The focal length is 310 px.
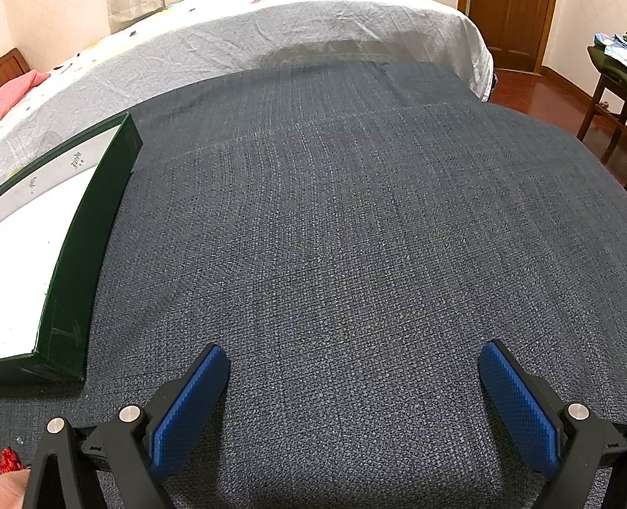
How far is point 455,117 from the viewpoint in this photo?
8.29 inches

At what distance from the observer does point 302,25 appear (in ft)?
1.063

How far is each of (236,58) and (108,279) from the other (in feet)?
1.084

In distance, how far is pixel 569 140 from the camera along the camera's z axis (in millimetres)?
188

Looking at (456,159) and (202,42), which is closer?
(456,159)

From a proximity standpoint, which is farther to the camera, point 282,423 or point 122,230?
point 122,230

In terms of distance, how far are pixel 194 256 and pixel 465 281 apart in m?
0.132

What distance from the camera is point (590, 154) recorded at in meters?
0.175

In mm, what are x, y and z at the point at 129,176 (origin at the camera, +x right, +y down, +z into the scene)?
(-149, -62, 213)

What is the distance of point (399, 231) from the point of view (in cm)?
14.7

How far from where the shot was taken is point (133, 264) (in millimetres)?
156

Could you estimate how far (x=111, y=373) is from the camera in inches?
4.62

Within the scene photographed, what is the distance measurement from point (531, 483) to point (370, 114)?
249 millimetres

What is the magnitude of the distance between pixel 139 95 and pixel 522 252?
0.477m

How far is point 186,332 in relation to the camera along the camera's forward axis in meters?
0.127

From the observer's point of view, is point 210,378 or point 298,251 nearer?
point 210,378

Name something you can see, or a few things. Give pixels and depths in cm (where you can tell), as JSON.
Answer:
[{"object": "cloth-covered table", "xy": [376, 225], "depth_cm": 15.1}, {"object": "dark green box", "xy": [70, 276]}]

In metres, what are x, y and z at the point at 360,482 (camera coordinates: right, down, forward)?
(0.013, 0.076, 0.083)
